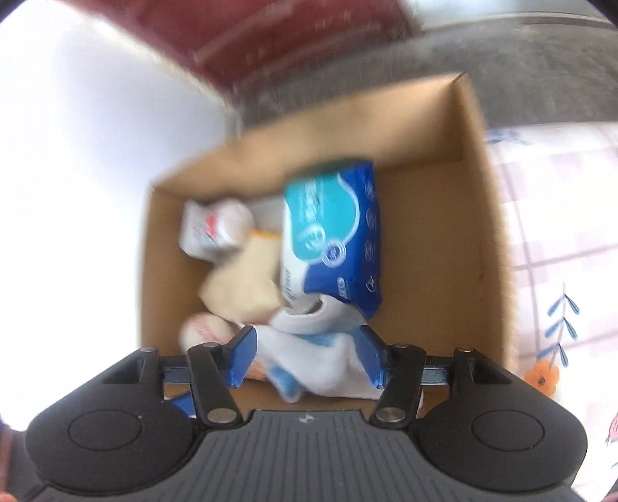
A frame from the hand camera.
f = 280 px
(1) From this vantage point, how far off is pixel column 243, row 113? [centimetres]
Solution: 105.8 cm
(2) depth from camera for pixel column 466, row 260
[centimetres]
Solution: 19.8 cm
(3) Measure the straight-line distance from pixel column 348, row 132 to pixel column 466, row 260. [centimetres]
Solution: 13.4 cm
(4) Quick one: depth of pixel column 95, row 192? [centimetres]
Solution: 61.7 cm
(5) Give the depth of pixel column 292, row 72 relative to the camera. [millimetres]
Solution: 925 mm
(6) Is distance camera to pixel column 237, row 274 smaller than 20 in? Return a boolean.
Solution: true
